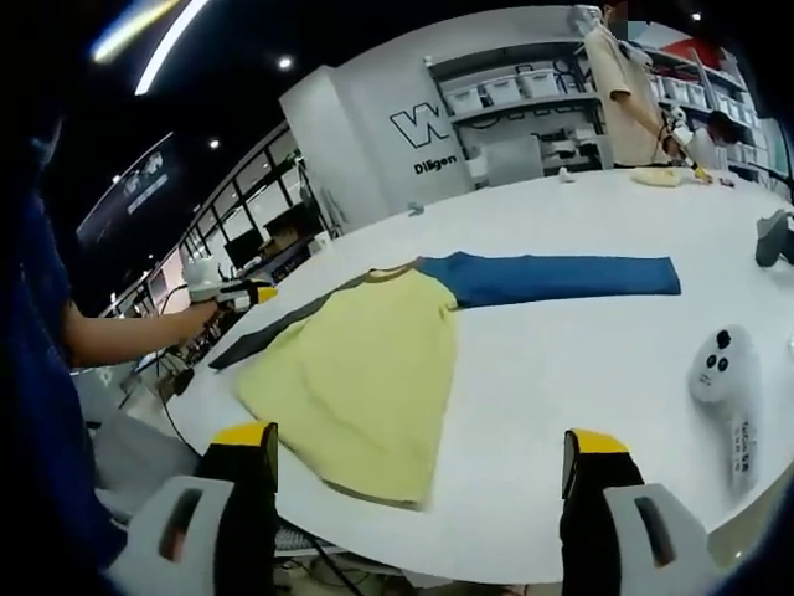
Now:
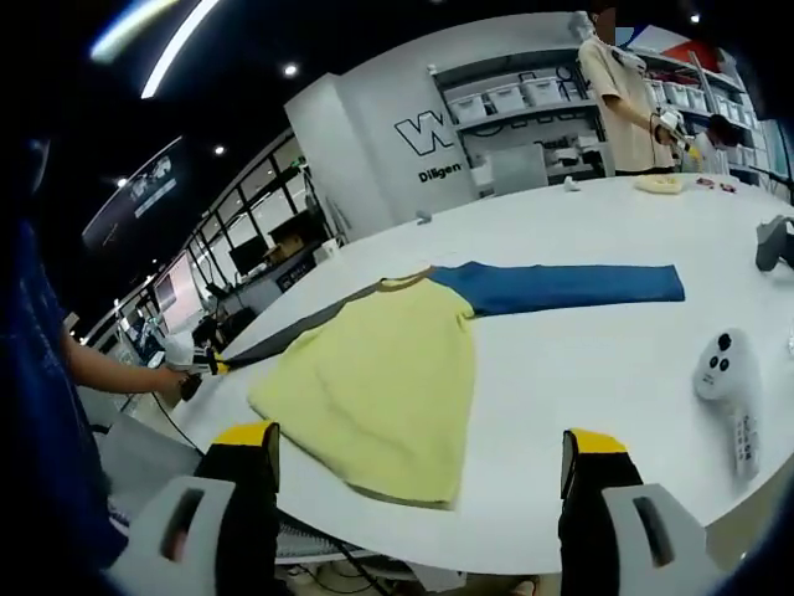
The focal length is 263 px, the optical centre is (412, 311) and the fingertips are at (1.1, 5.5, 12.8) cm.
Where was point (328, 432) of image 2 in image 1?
[306, 426]
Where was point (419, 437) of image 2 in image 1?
[395, 432]
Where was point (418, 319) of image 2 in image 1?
[402, 311]
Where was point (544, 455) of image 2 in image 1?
[528, 451]
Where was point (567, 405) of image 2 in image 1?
[554, 403]
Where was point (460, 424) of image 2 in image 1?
[436, 418]
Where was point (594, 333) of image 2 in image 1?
[584, 326]
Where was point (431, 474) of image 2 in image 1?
[403, 471]
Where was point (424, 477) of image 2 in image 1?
[397, 474]
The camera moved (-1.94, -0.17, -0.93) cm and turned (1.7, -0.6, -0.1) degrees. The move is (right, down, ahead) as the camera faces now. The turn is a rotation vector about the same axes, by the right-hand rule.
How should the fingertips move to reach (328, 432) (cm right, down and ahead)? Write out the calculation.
Match in image 1: (306, 426)
Lens distortion: too large to triangulate
Estimated depth ≈ 25.8 cm
Right of the camera ≈ -9.3 cm
Down from the camera ≈ 13.4 cm
From the fingertips = (right, down, depth) − fingertips = (-9.3, 13.4, 25.8) − (1.1, 5.5, 12.8) = (-10.4, 7.9, 13.0) cm
Between the fingers? no
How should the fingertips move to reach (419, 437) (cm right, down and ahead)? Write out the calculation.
Match in image 1: (395, 432)
Lens distortion: too large to triangulate
Estimated depth ≈ 21.5 cm
Right of the camera ≈ 0.7 cm
Down from the camera ≈ 11.2 cm
From the fingertips = (right, down, depth) − fingertips = (0.7, 11.2, 21.5) − (1.1, 5.5, 12.8) = (-0.4, 5.7, 8.7) cm
Between the fingers? no
